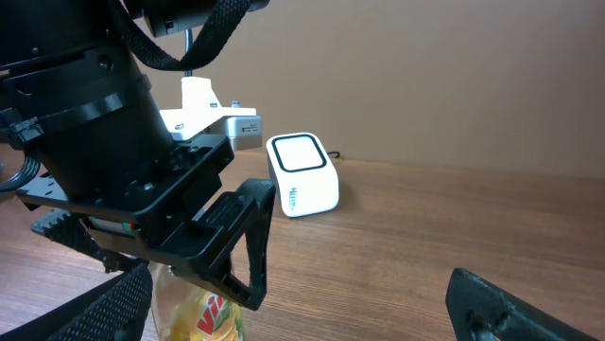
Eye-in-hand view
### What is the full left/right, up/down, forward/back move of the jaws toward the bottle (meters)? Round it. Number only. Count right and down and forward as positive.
[-0.06, 0.09, 0.06]

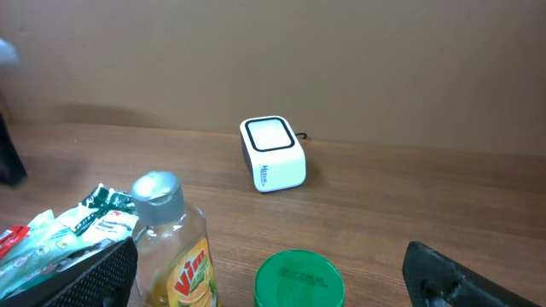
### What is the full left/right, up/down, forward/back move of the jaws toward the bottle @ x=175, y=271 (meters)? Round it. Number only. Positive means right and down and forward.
[-0.07, 0.08, 0.07]

